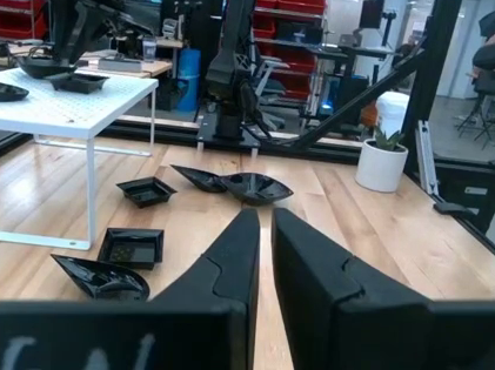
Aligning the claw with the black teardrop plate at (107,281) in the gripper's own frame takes 11.9cm left and 15.4cm down.
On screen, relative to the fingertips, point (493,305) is lower.
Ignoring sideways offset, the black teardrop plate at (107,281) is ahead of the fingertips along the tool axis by 17.8cm.
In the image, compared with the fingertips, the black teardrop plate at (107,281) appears lower.
